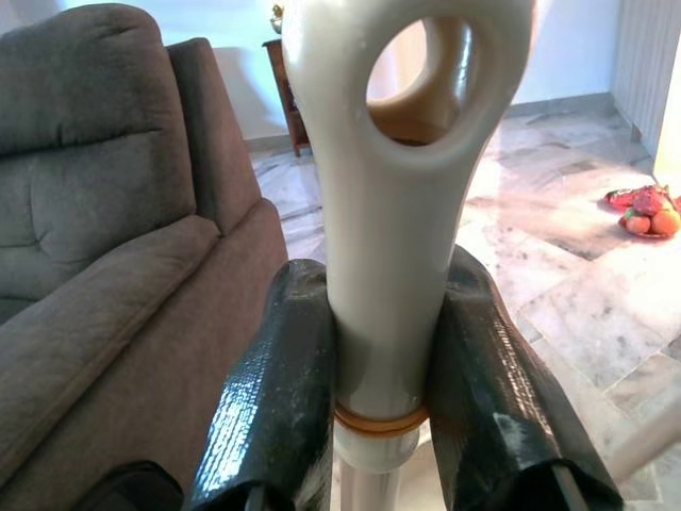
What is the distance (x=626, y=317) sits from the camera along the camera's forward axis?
109.8 cm

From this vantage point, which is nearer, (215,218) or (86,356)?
(86,356)

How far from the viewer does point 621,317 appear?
1.10 metres

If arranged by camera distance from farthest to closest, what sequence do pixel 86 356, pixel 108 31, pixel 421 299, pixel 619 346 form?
pixel 619 346 → pixel 108 31 → pixel 86 356 → pixel 421 299

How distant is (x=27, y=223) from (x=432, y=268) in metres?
1.07

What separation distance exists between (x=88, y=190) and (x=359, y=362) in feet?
2.97

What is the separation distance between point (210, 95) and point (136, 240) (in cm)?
33.7

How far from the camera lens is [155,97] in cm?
81.6

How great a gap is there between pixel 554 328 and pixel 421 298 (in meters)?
1.20

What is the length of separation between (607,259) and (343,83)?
4.794ft

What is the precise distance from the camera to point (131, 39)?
799mm

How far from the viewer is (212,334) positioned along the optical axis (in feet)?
2.81

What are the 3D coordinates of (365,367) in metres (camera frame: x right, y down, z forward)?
(0.004, 0.021, 0.079)

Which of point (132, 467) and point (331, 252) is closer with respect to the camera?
point (331, 252)

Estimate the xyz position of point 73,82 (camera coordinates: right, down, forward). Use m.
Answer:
(-0.495, -0.315, 0.793)

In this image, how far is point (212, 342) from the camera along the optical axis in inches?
33.77

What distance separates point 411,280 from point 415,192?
1.4 cm

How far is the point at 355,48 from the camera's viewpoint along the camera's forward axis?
0.07m

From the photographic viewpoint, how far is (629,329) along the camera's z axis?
106.6 centimetres

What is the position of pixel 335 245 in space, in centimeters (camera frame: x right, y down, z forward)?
(-0.1, -0.1, 6.9)

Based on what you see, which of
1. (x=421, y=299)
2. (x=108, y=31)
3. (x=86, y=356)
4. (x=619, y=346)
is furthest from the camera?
(x=619, y=346)

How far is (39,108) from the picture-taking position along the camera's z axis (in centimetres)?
81.8
